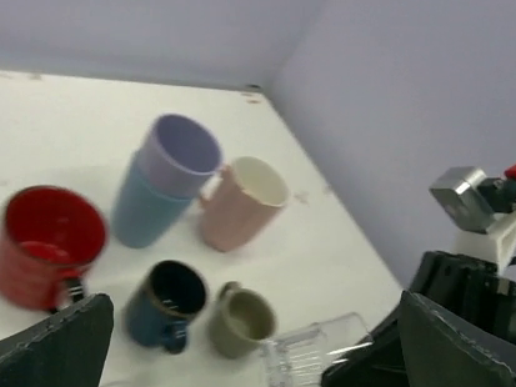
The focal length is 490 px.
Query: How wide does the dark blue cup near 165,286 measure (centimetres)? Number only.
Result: 6.1
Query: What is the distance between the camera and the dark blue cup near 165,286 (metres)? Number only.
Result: 0.486
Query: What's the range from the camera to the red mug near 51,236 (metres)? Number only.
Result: 0.471
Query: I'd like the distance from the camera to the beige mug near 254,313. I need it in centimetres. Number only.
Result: 56.1
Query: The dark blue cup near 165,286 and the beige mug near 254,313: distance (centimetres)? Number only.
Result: 12.0
